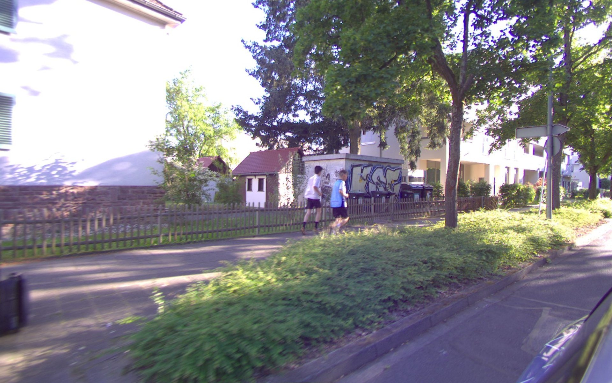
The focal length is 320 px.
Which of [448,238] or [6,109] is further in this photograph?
[6,109]

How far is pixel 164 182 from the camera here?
32.9 feet

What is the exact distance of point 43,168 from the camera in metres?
8.43

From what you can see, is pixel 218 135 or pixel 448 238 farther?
pixel 218 135

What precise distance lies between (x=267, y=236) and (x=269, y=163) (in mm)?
11161

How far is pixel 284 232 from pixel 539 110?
14882mm

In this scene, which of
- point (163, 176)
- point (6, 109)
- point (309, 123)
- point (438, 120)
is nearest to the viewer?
point (6, 109)

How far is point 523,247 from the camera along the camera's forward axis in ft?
20.8

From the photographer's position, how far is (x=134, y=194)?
10.1m

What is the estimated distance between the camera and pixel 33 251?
5495 mm

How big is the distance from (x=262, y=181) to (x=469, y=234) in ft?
46.2

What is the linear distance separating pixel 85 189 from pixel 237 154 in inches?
1709

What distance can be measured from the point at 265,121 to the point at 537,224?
15042 mm

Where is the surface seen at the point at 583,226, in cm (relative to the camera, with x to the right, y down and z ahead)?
(1038, 135, 1169)

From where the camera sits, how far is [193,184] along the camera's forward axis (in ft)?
33.4

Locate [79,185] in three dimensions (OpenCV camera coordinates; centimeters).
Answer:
(-631, -7, 900)

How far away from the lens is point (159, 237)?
688 centimetres

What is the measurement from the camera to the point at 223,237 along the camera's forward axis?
762cm

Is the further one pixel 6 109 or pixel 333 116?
pixel 6 109

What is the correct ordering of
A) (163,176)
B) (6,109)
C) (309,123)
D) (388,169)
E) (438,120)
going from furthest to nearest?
(309,123)
(438,120)
(388,169)
(163,176)
(6,109)

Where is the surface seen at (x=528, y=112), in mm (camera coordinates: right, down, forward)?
(11190, -3590, 15624)

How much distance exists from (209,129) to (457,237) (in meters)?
34.8

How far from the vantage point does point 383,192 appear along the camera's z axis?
1566 cm
